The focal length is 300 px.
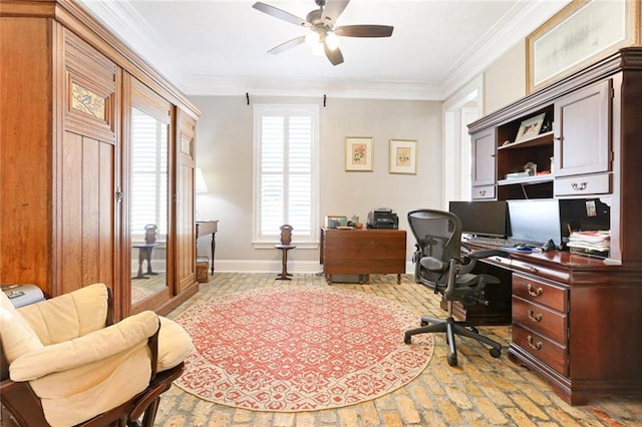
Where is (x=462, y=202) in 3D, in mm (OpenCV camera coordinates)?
(1488, -110, 3121)

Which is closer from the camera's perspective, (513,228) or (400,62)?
(513,228)

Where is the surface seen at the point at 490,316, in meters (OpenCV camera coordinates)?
(1.51, 0.92, 2.66)

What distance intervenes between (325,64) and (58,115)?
3144 mm

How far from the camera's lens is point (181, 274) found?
3184 mm

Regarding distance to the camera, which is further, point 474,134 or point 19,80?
point 474,134

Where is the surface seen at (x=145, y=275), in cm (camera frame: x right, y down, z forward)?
(-150, 53, 256)

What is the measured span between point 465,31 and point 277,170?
294 cm

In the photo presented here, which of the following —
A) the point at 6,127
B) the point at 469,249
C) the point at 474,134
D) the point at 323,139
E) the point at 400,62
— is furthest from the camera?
the point at 323,139

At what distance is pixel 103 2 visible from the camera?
2672 millimetres

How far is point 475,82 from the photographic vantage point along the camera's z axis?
3750 mm

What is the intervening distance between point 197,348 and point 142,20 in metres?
3.25

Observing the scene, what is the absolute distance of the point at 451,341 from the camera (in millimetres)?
2057

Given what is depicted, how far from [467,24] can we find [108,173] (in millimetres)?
3578

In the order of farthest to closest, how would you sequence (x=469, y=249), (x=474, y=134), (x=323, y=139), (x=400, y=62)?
(x=323, y=139)
(x=400, y=62)
(x=474, y=134)
(x=469, y=249)

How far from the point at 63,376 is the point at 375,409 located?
1.34 m

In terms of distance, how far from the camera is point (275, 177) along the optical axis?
461 cm

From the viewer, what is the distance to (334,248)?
394 centimetres

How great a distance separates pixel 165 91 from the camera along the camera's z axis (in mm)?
2801

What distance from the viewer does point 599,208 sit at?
201cm

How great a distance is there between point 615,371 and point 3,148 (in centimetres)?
344

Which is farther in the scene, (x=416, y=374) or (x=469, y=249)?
(x=469, y=249)

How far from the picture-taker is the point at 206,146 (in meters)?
4.56
